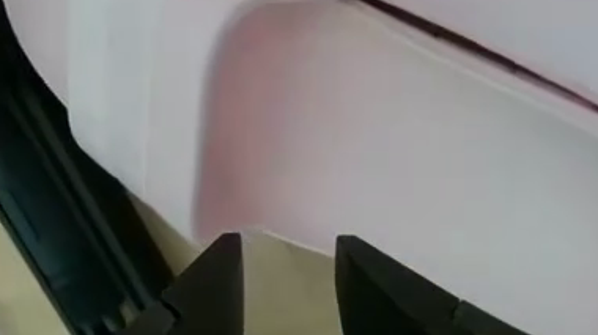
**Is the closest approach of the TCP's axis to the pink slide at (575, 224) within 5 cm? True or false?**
false

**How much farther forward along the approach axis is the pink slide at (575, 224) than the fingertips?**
4.6 cm

